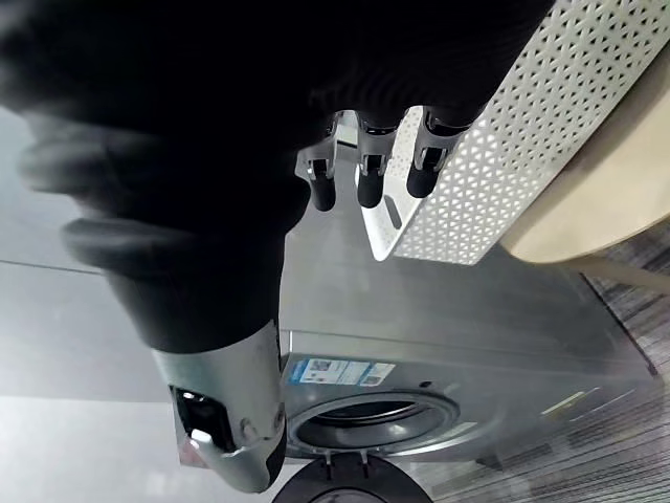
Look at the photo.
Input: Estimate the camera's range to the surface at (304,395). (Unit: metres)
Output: 0.452m
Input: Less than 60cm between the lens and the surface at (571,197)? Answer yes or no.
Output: yes
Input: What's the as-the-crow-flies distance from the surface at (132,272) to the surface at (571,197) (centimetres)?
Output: 39.2cm
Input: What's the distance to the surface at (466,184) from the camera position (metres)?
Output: 0.335m
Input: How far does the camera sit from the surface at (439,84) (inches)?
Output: 2.8in
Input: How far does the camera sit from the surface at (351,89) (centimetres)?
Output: 6.3cm
